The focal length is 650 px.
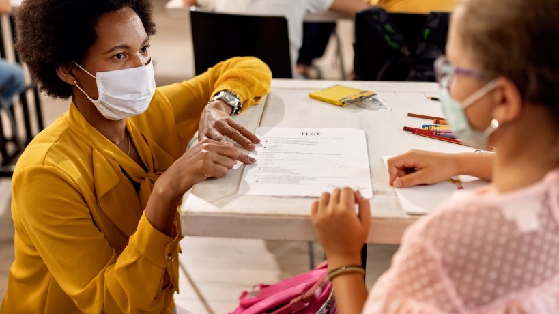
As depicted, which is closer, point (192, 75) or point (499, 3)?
point (499, 3)

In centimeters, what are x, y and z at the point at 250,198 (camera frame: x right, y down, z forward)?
(-5, 7, 102)

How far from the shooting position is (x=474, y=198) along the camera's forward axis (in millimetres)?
696

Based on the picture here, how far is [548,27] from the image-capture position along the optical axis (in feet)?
2.09

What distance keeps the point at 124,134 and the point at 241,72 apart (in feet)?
0.99

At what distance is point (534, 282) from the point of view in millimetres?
679

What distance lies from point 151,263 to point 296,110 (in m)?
0.50

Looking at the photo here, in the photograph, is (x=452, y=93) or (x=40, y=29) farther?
(x=40, y=29)

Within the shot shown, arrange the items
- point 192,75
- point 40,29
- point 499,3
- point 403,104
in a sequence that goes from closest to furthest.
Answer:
point 499,3
point 40,29
point 403,104
point 192,75

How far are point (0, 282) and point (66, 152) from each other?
121cm

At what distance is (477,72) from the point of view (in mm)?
699

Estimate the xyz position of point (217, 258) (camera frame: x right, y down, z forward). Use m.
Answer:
(-0.22, 0.36, 2.30)

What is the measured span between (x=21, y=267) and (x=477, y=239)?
0.88 m

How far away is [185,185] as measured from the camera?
41.4 inches

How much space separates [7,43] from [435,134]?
432 centimetres

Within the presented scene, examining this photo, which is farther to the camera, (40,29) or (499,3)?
(40,29)

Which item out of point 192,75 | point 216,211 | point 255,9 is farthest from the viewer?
point 192,75

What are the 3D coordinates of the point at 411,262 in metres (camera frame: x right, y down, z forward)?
(0.14, 0.11, 0.69)

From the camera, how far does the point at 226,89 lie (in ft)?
4.63

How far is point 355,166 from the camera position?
3.67 feet

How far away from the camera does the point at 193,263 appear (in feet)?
7.43

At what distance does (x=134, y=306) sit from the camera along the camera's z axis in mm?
1068

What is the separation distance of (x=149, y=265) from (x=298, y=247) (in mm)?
1344
